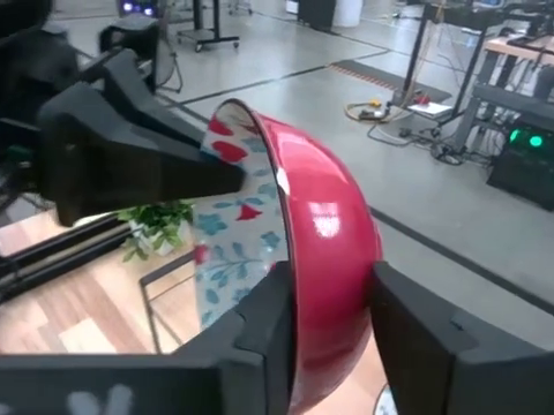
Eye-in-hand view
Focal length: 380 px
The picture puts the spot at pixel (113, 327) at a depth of 531 mm.
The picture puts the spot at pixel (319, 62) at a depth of 4726 mm.
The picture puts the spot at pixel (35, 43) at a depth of 159 mm.
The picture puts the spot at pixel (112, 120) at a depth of 158 mm.
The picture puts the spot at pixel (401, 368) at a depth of 79 mm.
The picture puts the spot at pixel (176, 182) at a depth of 165 mm.
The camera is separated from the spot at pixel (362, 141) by 3074 mm.
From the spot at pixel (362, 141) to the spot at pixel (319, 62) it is 2101 mm.
